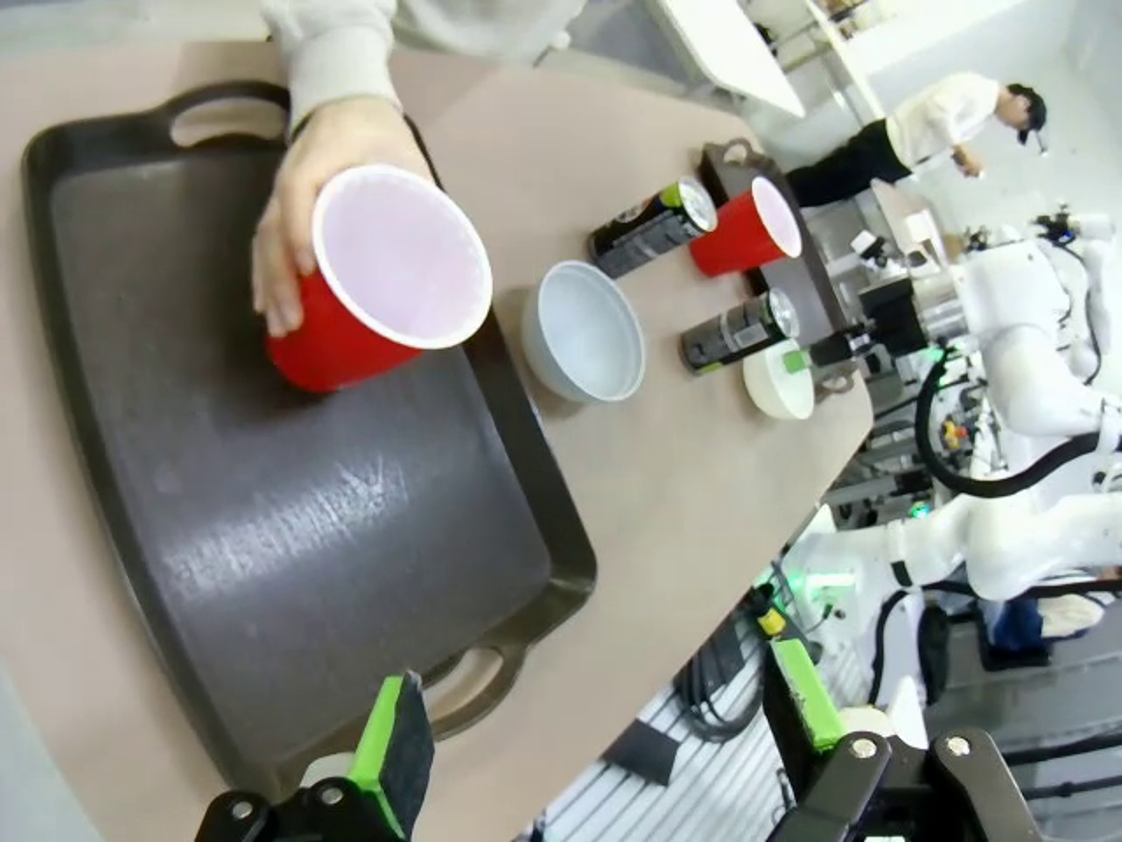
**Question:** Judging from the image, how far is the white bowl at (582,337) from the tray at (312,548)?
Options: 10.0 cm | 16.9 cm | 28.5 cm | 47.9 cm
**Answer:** 28.5 cm

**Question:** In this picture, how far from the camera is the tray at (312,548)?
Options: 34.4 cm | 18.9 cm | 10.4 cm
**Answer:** 34.4 cm

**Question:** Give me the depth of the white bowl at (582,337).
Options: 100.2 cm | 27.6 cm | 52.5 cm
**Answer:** 52.5 cm

